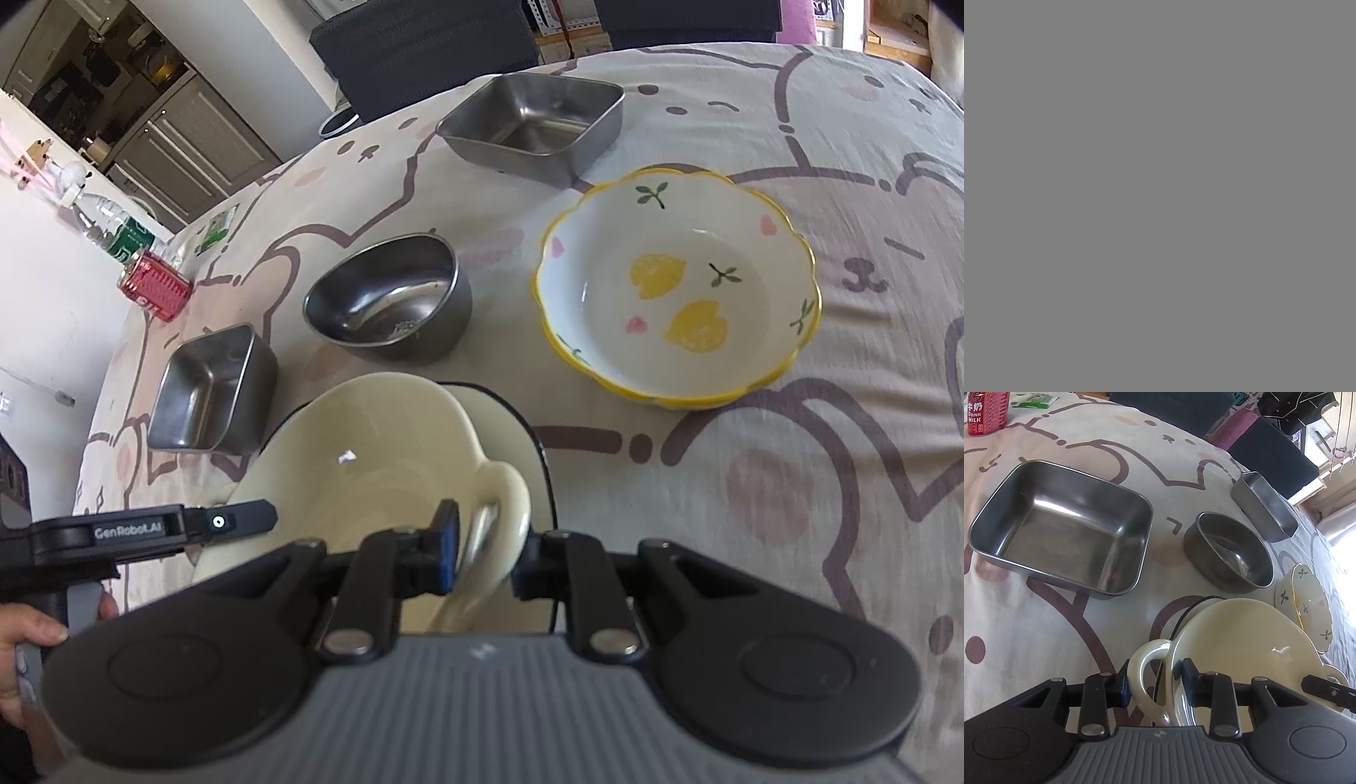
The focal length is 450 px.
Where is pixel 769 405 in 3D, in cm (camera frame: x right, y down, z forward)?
(15.1, -0.3, 19.9)

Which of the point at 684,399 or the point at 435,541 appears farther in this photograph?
the point at 684,399

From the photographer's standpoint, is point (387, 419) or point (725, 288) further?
point (725, 288)

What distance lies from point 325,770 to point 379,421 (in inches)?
6.23

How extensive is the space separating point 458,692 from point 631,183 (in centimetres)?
27.0

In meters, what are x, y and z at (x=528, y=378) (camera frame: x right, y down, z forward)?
(0.027, -0.018, 0.258)

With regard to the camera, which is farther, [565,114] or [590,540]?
[565,114]

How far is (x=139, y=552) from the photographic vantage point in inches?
6.39

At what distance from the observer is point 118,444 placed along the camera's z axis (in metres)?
0.436

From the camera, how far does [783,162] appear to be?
24.2cm

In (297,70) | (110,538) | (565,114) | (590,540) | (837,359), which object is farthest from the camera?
(297,70)

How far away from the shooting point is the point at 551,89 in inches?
12.33

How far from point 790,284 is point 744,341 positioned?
0.140 feet

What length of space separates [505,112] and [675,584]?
41.1cm

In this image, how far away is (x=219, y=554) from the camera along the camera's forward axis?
0.194 m

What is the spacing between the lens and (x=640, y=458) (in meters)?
0.217

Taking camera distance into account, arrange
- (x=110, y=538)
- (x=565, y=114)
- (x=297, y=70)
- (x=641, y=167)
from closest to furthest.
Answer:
(x=110, y=538), (x=641, y=167), (x=565, y=114), (x=297, y=70)

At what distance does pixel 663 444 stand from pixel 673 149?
9.29 inches

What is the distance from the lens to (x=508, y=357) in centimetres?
26.8

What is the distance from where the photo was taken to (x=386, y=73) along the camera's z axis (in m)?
0.679

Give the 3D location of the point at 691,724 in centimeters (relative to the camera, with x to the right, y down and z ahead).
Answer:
(2.4, 3.7, 3.9)

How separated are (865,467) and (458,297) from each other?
0.247 metres

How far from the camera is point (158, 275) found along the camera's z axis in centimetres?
43.5
